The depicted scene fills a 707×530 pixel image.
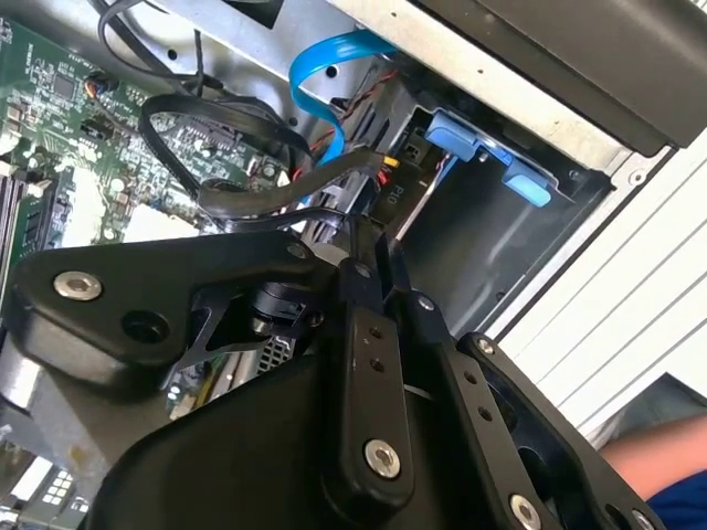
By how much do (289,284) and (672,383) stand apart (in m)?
0.764

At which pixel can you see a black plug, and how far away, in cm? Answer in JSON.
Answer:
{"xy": [356, 163], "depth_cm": 14.6}

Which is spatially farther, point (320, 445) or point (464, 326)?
point (464, 326)

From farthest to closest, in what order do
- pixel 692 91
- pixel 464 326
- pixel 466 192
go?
1. pixel 466 192
2. pixel 464 326
3. pixel 692 91

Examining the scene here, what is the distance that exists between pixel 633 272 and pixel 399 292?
298 mm

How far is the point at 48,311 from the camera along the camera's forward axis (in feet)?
0.209

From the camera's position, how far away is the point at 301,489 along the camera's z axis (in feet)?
0.212

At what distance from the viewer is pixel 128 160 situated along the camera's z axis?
0.293 meters

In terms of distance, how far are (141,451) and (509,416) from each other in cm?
8.2

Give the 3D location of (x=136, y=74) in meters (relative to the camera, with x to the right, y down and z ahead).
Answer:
(-0.136, -0.119, 0.274)

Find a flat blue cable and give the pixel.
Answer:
[333, 56]

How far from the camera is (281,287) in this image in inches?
4.11

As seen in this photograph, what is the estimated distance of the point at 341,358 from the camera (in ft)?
0.275

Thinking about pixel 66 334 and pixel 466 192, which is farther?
pixel 466 192

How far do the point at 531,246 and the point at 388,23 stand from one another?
0.098 metres

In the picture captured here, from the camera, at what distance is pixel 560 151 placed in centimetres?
13.3

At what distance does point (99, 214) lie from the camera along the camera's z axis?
312mm

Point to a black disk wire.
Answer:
(263, 202)

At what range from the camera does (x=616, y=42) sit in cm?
11.6

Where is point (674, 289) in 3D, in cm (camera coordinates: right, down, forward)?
(26.0, 2.2, 34.8)
